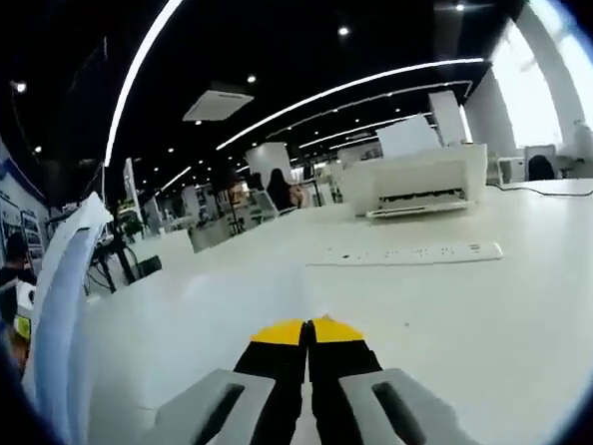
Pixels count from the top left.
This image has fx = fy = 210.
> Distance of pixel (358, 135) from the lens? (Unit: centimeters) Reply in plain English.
Relative to the camera, pixel (358, 135) sits at a depth of 491 centimeters.
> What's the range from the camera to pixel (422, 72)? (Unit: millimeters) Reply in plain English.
Relative to the camera, pixel (422, 72) sits at a depth of 2985 millimeters.
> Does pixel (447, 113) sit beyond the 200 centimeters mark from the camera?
yes
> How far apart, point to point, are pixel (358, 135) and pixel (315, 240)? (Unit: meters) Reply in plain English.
The distance separating pixel (358, 135) and pixel (315, 240) is roughly 5.23 meters.
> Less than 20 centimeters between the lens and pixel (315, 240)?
no
